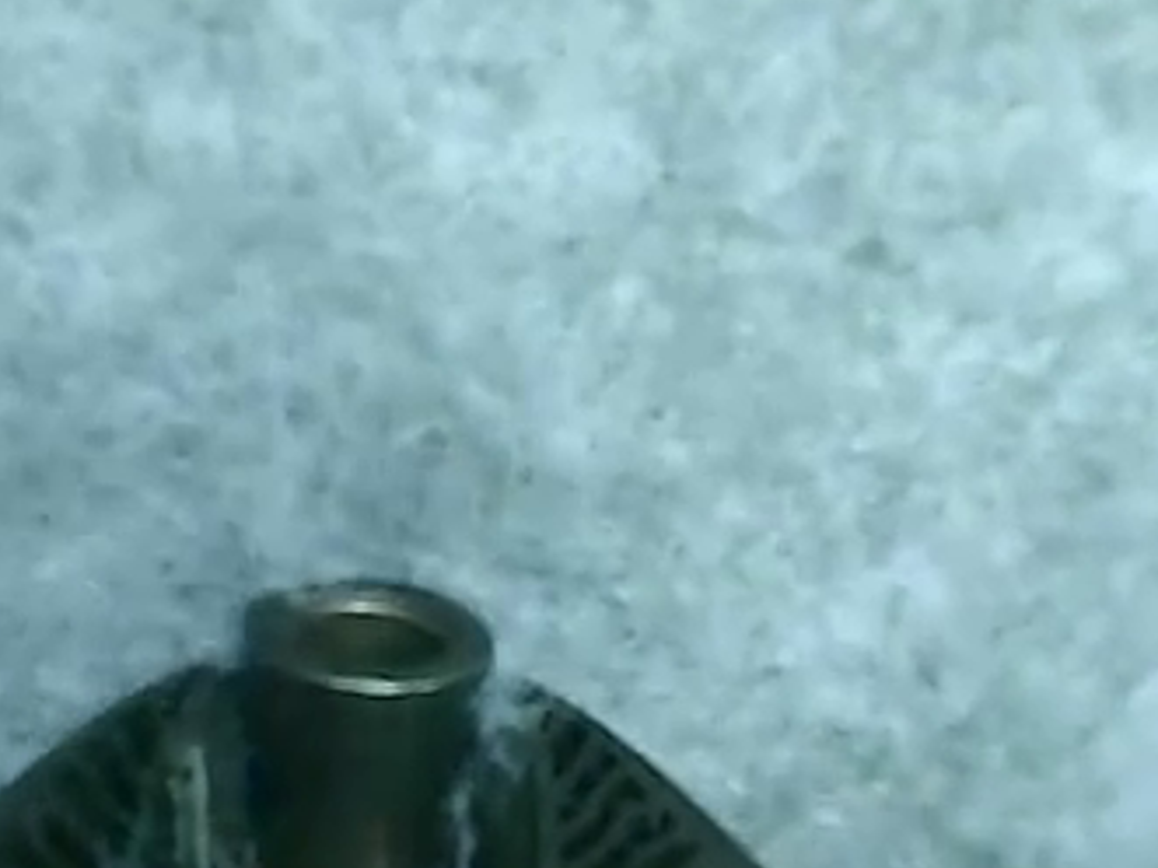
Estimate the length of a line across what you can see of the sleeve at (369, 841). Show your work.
Actual size ≈ 1.5 cm
Edges: (252, 837), (465, 846)
Apparent size = √((465 - 252)² + (846 - 837)²) = 213 px
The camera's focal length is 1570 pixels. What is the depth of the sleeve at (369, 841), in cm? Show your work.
Depth = focal length × actual size / apparent size = 1570 × 1.5 / 213 = 11.1 cm
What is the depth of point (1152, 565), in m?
0.114
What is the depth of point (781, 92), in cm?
10.6
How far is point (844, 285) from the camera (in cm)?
11.0
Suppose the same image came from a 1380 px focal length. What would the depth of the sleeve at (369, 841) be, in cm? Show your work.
Depth = focal length × actual size / apparent size = 1380 × 1.5 / 213 = 9.7 cm
